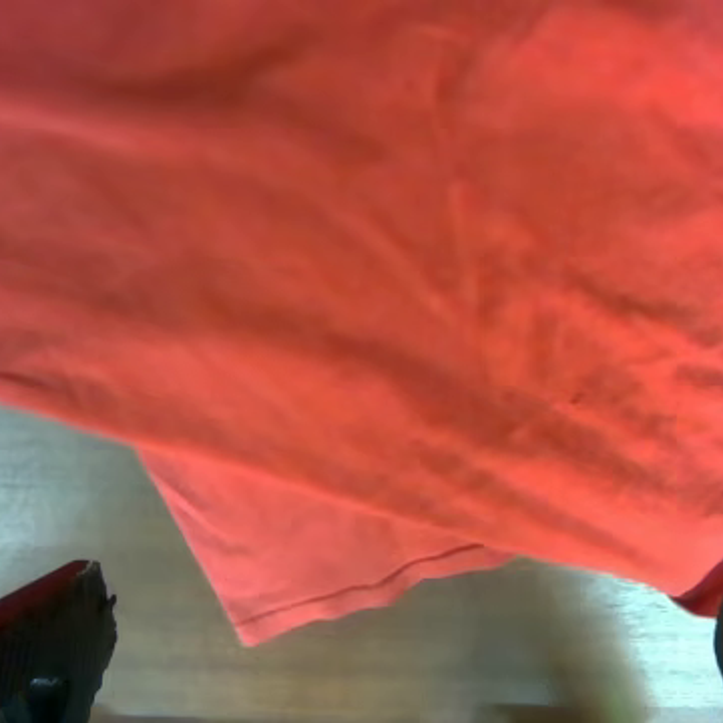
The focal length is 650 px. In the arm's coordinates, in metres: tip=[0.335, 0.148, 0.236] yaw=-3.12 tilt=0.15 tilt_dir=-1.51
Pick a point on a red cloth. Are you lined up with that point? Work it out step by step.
Red cloth: at (412, 254)
Where the gripper would land: (420, 294)
Offset right in the image ≈ -0.004 m
Offset up in the image ≈ 0.020 m
Image right, in the arm's axes = (cos(yaw), sin(yaw)) = (cos(-3.12), sin(-3.12)) = (-1.000, -0.022)
Image up, in the arm's axes = (-sin(yaw), cos(yaw)) = (0.022, -1.000)
Move = offset right × image right + offset up × image up = -0.004 × (-1.000, -0.022) + 0.020 × (0.022, -1.000) = (0.004, -0.020) m
Goal = tip + move = (0.335, 0.148) + (0.004, -0.020) = (0.339, 0.128) m
Length of the move = √(0.004² + (-0.020)²) = 0.02040 m
Lined up (within 0.02 m)? 0.02040 ≥ 0.02, so no
